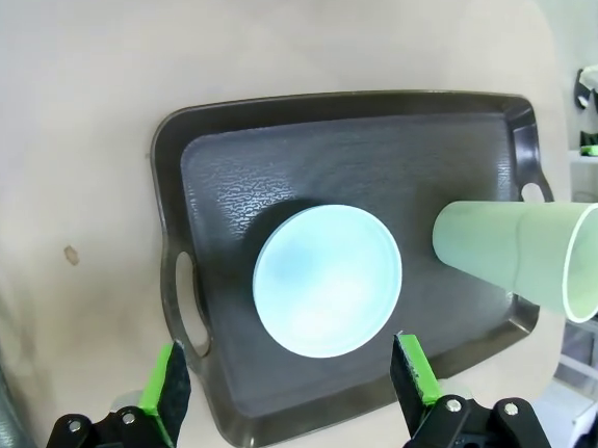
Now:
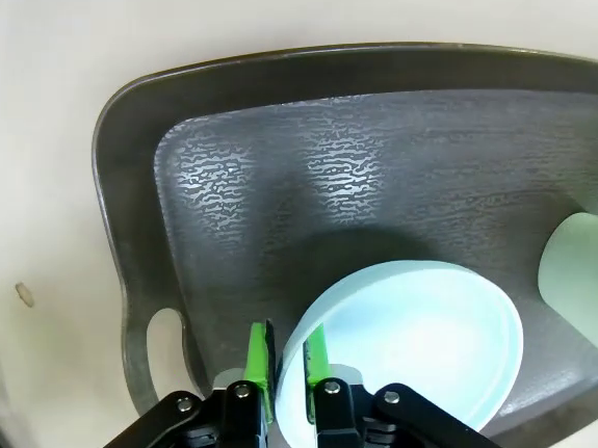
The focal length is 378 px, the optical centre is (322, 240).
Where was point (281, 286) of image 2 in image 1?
[255, 238]
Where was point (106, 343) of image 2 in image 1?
[133, 289]
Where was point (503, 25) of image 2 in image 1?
[383, 77]
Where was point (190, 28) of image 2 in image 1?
[201, 82]
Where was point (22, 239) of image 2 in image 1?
[75, 213]
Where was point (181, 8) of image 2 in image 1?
[195, 70]
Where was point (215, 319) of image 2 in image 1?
[214, 263]
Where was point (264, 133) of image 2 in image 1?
[245, 145]
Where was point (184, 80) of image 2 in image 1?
[207, 111]
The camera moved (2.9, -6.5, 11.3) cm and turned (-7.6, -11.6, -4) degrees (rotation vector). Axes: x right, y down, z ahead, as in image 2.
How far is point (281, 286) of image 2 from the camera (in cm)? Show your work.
Match in image 1: (255, 238)
Lens distortion: small
With the camera's turn undone = (255, 238) rotated by (7.6, 11.6, 4) degrees = (334, 186)
Parallax in y = 186 - 286 = -100 px
Pixels from centre = 186 - 240 = -54 px
Depth = (focal length × move down - pixels from centre × move ahead) / parallax = (378 × (-6.5) - (-54) × 11.3) / (-100) = (-2457 - (-610.2)) / (-100) = -1846.8 / (-100) = 18.5 cm
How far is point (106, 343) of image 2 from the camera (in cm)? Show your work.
Match in image 1: (133, 289)
Lens distortion: too large to triangulate
Estimated depth ≈ 18.2 cm
